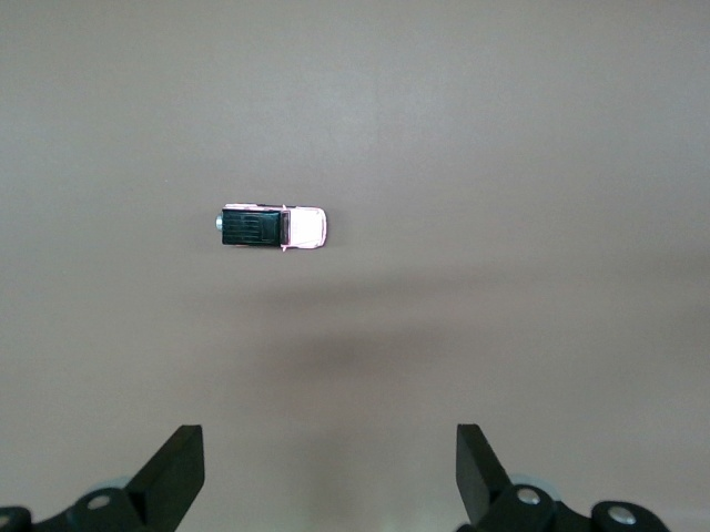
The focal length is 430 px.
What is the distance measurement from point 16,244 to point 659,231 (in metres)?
0.844

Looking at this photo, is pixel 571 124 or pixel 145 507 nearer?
pixel 145 507

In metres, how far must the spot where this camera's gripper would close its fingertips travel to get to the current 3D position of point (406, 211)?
0.419

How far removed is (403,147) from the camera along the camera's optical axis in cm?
53.8

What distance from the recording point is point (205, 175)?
0.547 meters

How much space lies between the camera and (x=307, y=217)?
0.527m

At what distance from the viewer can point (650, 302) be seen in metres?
0.574

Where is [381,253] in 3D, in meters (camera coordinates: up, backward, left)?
(0.023, -0.564, -0.030)

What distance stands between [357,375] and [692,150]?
518mm

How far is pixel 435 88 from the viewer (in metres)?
0.523

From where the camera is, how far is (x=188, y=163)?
0.544 m

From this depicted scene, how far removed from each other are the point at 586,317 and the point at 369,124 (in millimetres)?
385

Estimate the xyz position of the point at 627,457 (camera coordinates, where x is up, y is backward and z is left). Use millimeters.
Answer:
(-269, -614, -388)

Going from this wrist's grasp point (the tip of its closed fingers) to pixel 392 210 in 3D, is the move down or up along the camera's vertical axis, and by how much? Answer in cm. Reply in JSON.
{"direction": "up", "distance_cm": 14.0}

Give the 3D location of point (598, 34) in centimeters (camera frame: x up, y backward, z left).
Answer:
(28.3, -51.1, -28.8)

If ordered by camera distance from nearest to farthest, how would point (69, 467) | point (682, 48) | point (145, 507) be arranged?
point (145, 507) < point (682, 48) < point (69, 467)

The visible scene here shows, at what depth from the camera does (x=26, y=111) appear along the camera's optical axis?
53.0cm

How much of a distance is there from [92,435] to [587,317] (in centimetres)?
71.4

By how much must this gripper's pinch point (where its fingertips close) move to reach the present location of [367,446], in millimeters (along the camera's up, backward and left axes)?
(-189, -450, -24)

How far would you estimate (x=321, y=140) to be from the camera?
53.7 cm

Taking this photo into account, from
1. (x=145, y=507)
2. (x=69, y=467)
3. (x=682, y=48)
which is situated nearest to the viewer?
(x=145, y=507)

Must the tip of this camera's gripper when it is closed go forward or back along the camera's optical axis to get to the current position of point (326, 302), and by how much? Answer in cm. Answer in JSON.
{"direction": "forward", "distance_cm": 41.3}

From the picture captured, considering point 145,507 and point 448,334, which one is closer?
point 145,507

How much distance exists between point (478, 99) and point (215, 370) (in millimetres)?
496

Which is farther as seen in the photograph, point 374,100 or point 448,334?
point 448,334

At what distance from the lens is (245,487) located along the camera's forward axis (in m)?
0.625

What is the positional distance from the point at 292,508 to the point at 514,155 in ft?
1.918
